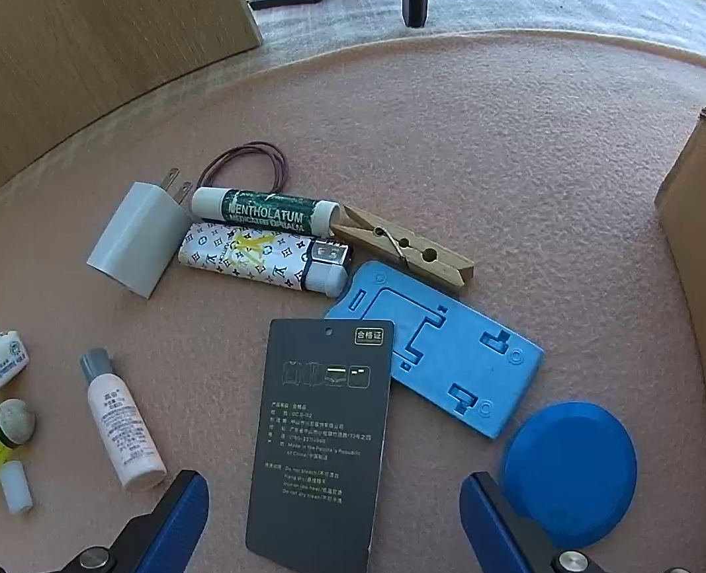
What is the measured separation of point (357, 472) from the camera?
13.0 cm

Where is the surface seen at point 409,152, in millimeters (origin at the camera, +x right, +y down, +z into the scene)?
(27, -65, 190)

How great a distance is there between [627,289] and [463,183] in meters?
0.084

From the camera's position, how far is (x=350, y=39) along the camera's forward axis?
0.250 metres

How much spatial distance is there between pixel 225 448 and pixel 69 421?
0.339 feet

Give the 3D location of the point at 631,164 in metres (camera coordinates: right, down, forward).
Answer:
(0.139, -0.069, 0.165)

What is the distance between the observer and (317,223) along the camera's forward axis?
0.167 meters

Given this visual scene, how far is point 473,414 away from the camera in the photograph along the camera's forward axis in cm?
12.8

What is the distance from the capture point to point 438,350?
5.55 inches

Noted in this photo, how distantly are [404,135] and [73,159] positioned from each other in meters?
0.274

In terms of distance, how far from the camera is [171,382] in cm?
16.5

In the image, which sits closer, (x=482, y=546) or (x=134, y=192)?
(x=482, y=546)

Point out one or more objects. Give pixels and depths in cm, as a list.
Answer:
- salmon-pink felt table (463, 129): 19.0 cm
- flat round disc (570, 474): 10.8 cm
- white lighter (264, 259): 16.8 cm
- blue foam tray (456, 360): 13.8 cm

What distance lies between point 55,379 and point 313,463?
0.538 feet

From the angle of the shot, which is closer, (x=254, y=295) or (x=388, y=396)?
(x=388, y=396)

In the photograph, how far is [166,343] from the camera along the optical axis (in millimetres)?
174

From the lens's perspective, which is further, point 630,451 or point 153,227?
point 153,227

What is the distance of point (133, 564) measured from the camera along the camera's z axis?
0.195ft
